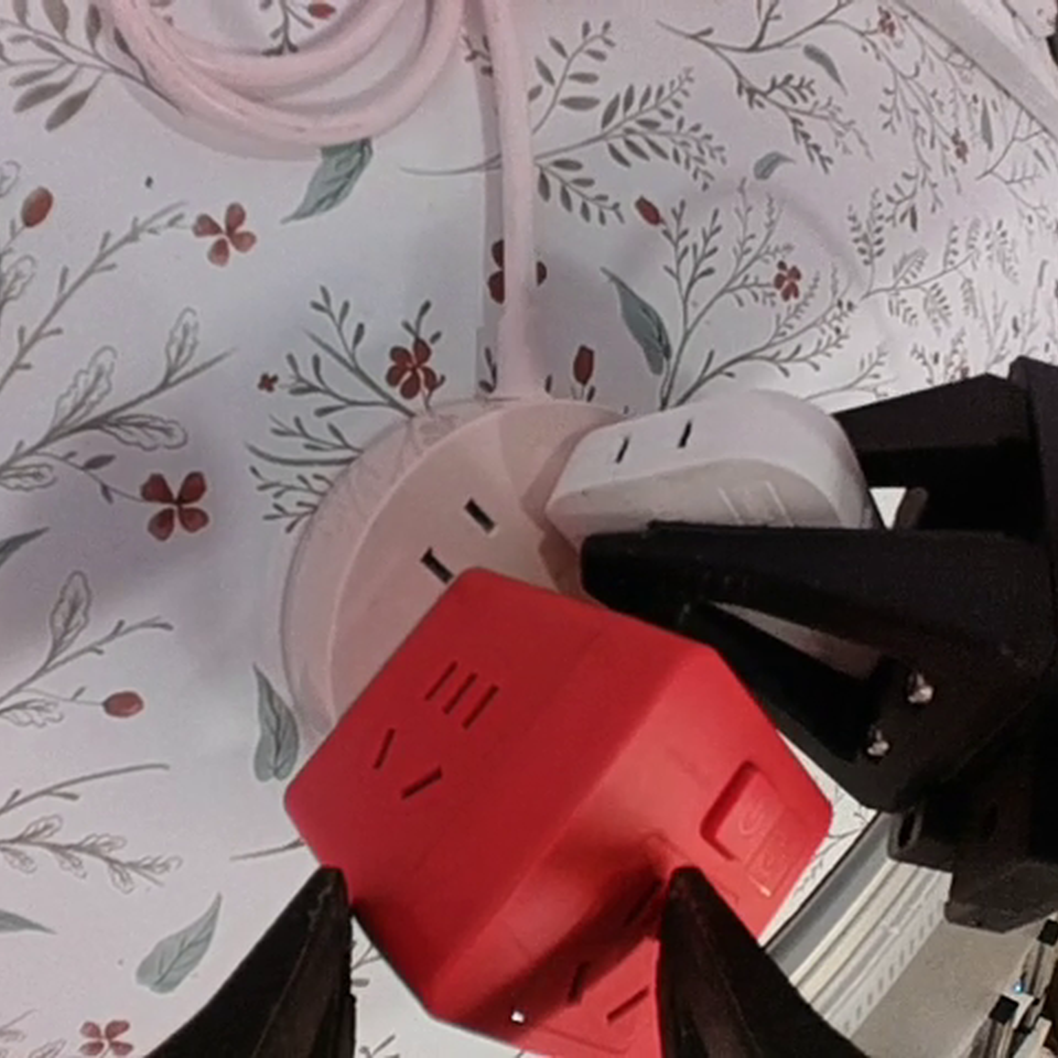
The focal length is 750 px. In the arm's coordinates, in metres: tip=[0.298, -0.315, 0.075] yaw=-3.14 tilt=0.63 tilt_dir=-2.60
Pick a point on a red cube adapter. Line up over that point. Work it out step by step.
Red cube adapter: pixel (547, 750)
Spot straight below the gripper: (507, 907)
Gap right in the image ≈ 0.006 m
Gap up in the image ≈ 0.023 m
Image right, in the arm's axes = (cos(yaw), sin(yaw)) = (cos(-3.14), sin(-3.14)) = (-1.000, -0.002)
Image up, in the arm's axes = (-sin(yaw), cos(yaw)) = (0.002, -1.000)
Move = gap right × image right + gap up × image up = 0.006 × (-1.000, -0.002) + 0.023 × (0.002, -1.000) = (-0.006, -0.023) m
Goal = tip + move = (0.298, -0.315) + (-0.006, -0.023) = (0.292, -0.338) m
Length of the move = √((-0.006)² + (-0.023)²) = 0.024 m
Lined up before moving (within 0.02 m)? 0.024 ≥ 0.02, so no
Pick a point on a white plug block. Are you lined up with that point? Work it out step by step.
White plug block: pixel (446, 497)
Spot straight below the gripper: (507, 907)
Gap right in the image ≈ 0.017 m, after correcting for the viewing angle (in raw pixels, the point is left of the landing spot)
Gap up in the image ≈ 0.051 m
Image right, in the arm's axes = (cos(yaw), sin(yaw)) = (cos(-3.14), sin(-3.14)) = (-1.000, -0.002)
Image up, in the arm's axes = (-sin(yaw), cos(yaw)) = (0.002, -1.000)
Move = gap right × image right + gap up × image up = 0.017 × (-1.000, -0.002) + 0.051 × (0.002, -1.000) = (-0.017, -0.051) m
Goal = tip + move = (0.298, -0.315) + (-0.017, -0.051) = (0.281, -0.366) m
Length of the move = √((-0.017)² + (-0.051)²) = 0.054 m
Lined up (within 0.02 m)? 0.054 ≥ 0.02, so no
